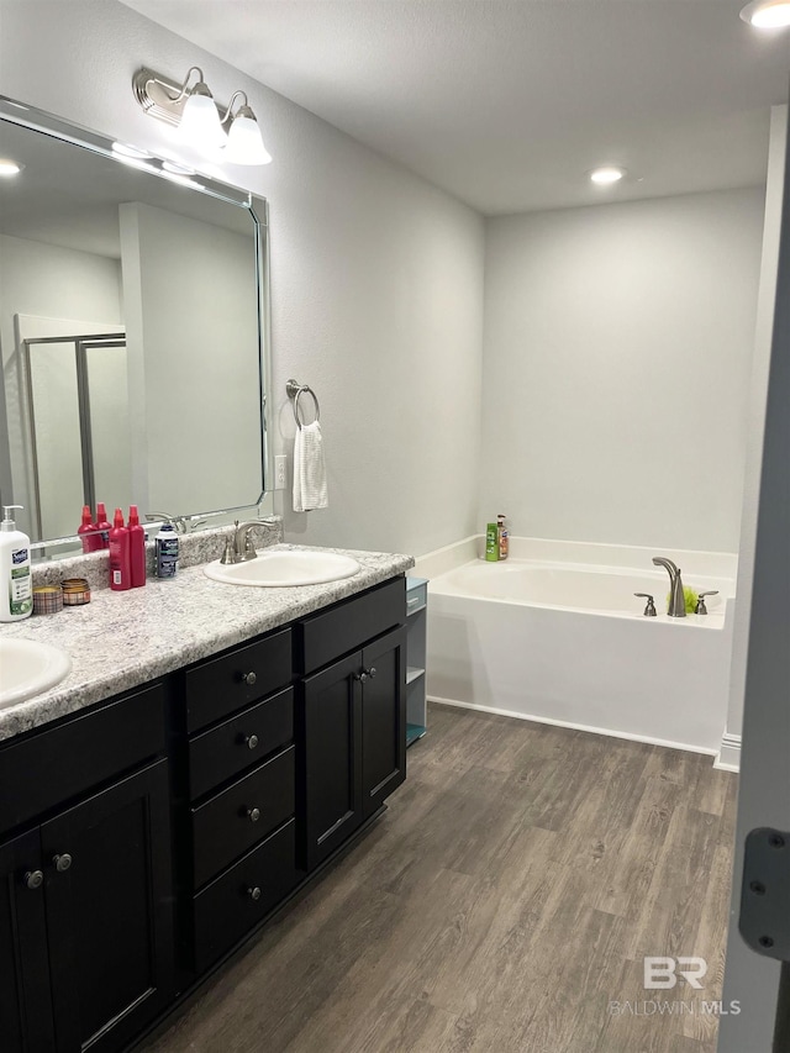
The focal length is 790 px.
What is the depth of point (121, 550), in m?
2.059
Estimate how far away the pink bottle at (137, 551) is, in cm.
209.2
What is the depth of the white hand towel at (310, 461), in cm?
276.4
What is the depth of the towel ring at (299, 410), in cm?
278.9
